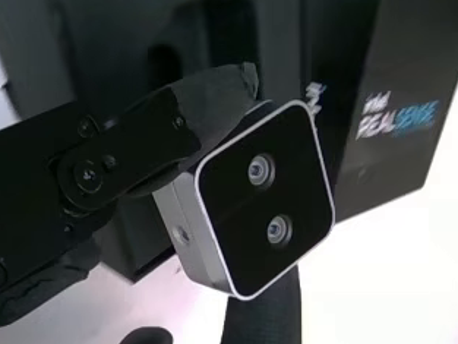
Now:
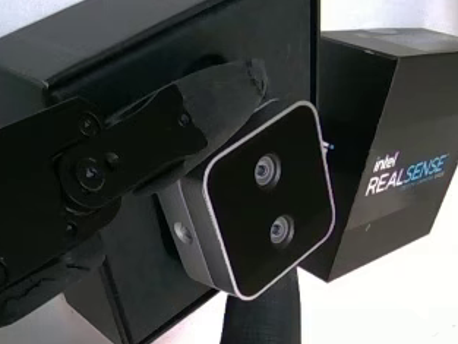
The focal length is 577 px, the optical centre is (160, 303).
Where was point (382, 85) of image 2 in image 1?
[367, 27]
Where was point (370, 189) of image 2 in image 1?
[362, 131]
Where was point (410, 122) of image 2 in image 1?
[398, 64]
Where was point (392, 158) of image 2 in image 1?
[383, 99]
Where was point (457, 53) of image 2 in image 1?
out of view
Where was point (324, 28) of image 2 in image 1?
out of view
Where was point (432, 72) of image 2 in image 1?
[417, 13]
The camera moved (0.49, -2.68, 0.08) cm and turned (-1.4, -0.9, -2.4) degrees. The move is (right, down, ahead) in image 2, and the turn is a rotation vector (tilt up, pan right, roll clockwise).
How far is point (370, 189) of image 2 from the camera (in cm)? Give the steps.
Match in image 1: (362, 131)
Lens distortion: small
Corrected for the turn = (362, 131) rotated by (1.4, 0.9, 2.4) degrees = (381, 123)
Shift in y = 123 - 189 = -66 px
Pixels from centre = 123 - 303 = -180 px
Depth = (focal length × move down - pixels from centre × move ahead) / shift = (577 × (-2.68) - (-180) × 0.08) / (-66) = (-1546.36 - (-14.4)) / (-66) = -1531.96 / (-66) = 23.2 cm
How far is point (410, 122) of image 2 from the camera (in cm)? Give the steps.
Match in image 1: (398, 64)
Lens distortion: small
Corrected for the turn = (398, 64) rotated by (1.4, 0.9, 2.4) degrees = (422, 56)
Shift in y = 56 - 122 = -66 px
Pixels from centre = 56 - 303 = -247 px
Depth = (focal length × move down - pixels from centre × move ahead) / shift = (577 × (-2.68) - (-247) × 0.08) / (-66) = (-1546.36 - (-19.76)) / (-66) = -1526.6 / (-66) = 23.1 cm
